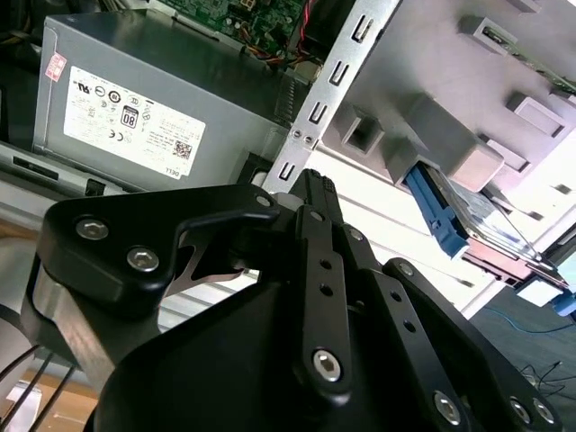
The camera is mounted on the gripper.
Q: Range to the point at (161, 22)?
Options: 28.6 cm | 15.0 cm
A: 28.6 cm
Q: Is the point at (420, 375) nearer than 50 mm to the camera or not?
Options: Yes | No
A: No
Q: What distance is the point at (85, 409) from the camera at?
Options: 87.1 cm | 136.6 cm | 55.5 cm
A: 87.1 cm
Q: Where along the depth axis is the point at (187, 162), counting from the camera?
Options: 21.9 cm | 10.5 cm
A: 21.9 cm
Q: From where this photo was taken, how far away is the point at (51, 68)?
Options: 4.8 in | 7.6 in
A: 7.6 in
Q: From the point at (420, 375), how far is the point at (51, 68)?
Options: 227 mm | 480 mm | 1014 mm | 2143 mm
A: 227 mm
